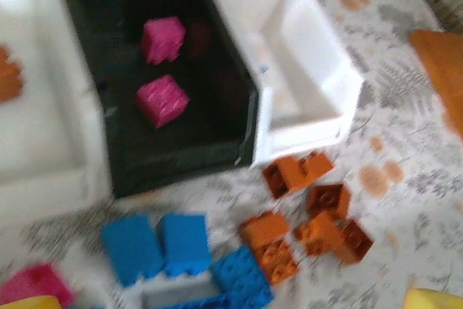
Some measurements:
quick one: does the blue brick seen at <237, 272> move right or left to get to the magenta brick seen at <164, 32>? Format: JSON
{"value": "left"}
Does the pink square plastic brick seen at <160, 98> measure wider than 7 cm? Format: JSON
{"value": false}
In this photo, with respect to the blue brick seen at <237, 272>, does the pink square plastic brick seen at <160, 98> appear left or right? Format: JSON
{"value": "left"}
